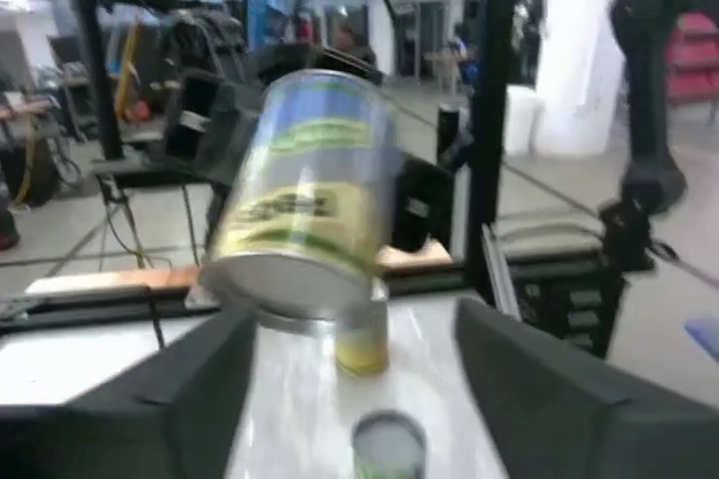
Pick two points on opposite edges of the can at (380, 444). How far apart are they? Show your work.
True size: about 6.1 cm
Endpoints: (352, 444), (425, 444)
Apparent size = 425 - 352 = 73 px
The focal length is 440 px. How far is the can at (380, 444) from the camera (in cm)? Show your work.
Depth = focal length * true size / apparent size = 440 * 6.1 / 73 = 36.8 cm
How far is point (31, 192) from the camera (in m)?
3.90
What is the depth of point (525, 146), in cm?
406.2
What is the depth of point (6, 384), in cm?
54.1
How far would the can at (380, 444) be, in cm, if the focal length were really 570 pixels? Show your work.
Depth = focal length * true size / apparent size = 570 * 6.1 / 73 = 47.6 cm
